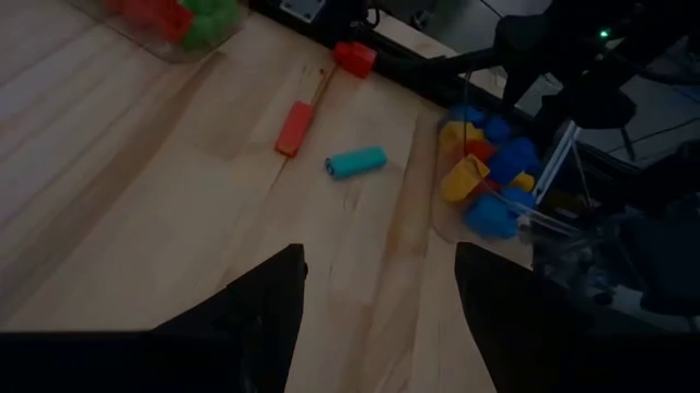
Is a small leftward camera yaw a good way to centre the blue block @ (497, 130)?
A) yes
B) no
B

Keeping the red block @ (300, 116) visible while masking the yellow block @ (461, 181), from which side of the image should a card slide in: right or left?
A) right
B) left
A

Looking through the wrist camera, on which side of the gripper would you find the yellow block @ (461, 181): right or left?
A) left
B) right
B

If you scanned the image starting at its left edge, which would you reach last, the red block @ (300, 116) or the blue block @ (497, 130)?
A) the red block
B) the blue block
B

